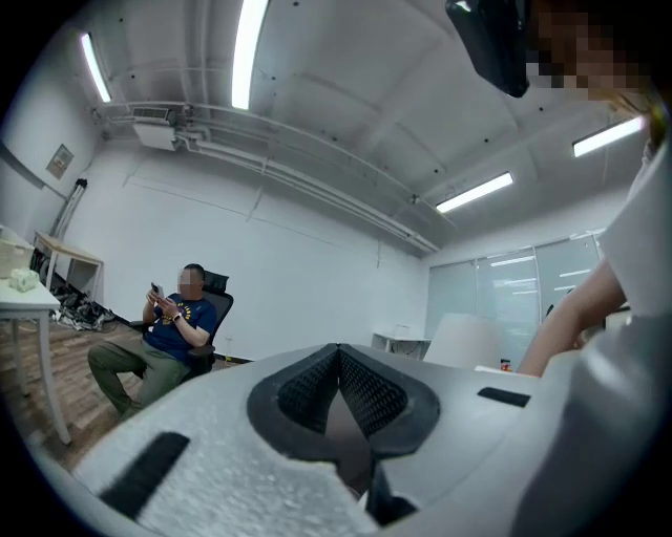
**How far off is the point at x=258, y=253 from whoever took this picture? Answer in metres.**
2.14

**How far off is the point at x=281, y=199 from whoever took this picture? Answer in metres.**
2.41

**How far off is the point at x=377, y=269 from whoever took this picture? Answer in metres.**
2.99

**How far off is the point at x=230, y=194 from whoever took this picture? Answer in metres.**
2.05

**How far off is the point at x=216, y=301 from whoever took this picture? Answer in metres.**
1.09

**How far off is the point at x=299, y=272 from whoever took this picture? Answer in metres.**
2.36

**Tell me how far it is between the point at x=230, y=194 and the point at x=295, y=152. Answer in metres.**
1.25

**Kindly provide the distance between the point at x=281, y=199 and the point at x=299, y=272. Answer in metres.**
1.24

